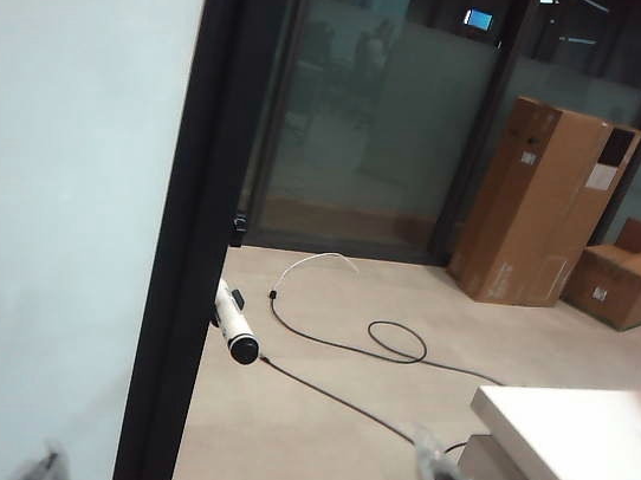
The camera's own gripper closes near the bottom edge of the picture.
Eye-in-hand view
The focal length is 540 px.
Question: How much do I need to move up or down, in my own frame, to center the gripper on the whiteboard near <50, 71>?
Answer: up by 2.2 cm

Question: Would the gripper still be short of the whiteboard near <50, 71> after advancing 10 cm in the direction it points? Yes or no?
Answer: yes

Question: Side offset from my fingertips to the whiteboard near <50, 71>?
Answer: left by 10.5 cm

